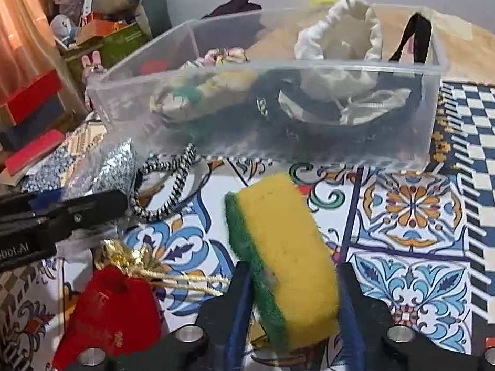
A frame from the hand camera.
In a depth map where nearer surfaces are rendered brighter, which of the sponge or the white drawstring pouch would appear darker?
the white drawstring pouch
Exchanging the sponge with the white drawstring pouch, does the white drawstring pouch travel toward the image's left or right side?
left
If someone at the camera is told to take the leftmost of the two, which do they pick, the sponge or the white drawstring pouch?
the sponge
Which of the sponge or the white drawstring pouch would a wiper moving upward from the image's bottom border reach sooner?
the sponge
In a camera coordinate system whose z axis points into the scene, would the white drawstring pouch sit at a lower z than the sponge?
no
